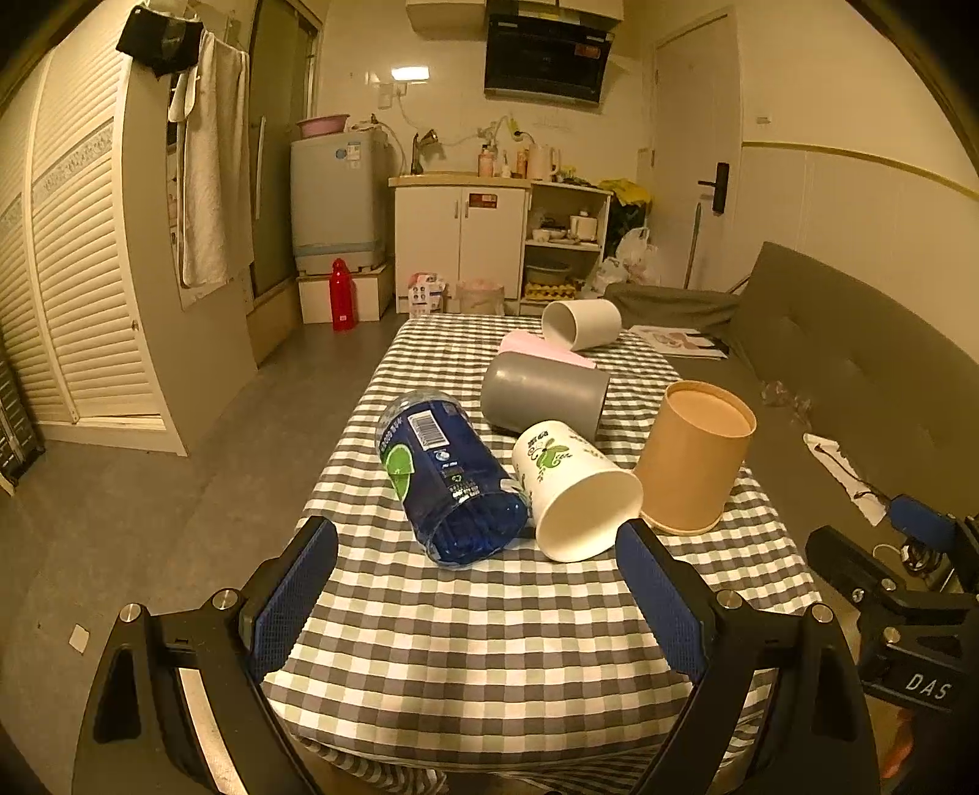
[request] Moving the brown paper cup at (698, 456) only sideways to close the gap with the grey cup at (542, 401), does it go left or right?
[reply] left
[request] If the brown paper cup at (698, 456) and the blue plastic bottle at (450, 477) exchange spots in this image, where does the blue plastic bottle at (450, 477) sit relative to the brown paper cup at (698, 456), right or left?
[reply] right
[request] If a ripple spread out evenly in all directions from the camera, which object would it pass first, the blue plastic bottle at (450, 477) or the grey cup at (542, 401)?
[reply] the blue plastic bottle
